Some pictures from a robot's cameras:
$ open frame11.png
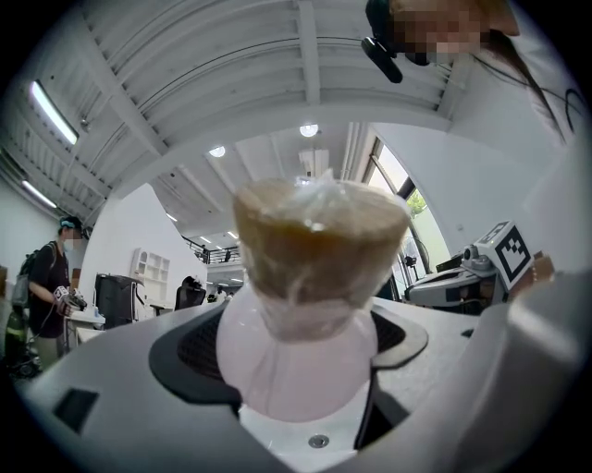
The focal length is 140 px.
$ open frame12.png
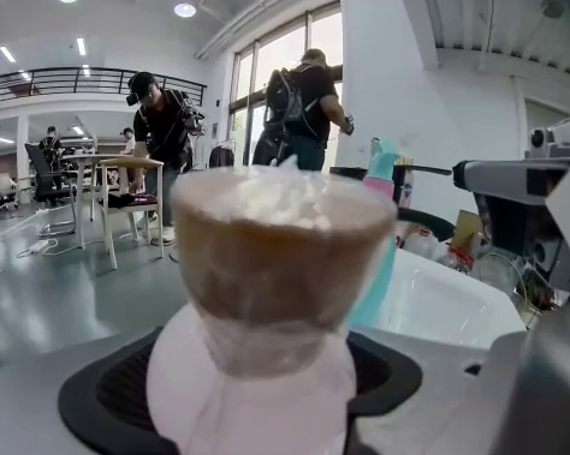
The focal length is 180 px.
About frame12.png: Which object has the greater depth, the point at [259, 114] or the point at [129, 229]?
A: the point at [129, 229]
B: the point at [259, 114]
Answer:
B
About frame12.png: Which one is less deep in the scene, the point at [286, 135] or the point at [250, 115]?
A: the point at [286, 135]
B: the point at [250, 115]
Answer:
A
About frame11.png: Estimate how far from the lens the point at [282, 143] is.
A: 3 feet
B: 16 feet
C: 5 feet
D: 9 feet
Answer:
B
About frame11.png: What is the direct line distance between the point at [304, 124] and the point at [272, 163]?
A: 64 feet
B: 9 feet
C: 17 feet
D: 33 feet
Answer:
C
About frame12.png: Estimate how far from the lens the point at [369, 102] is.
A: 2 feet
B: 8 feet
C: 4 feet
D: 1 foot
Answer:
B
